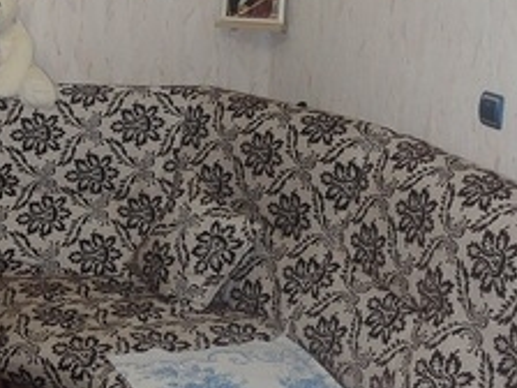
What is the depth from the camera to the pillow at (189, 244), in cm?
268.0
